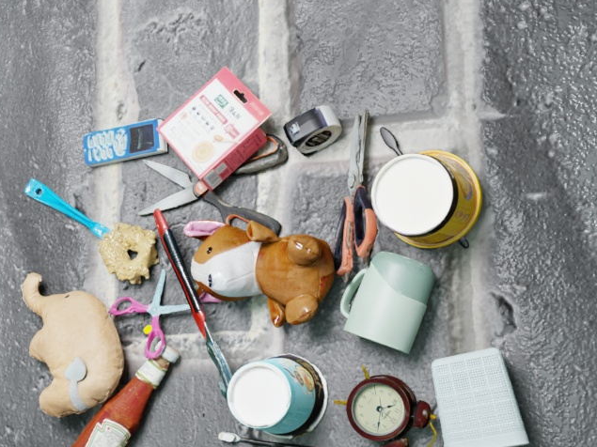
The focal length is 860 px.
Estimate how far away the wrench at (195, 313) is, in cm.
112.2
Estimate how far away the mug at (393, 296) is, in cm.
105.0
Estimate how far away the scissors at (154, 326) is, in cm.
117.3
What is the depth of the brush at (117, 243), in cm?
123.0
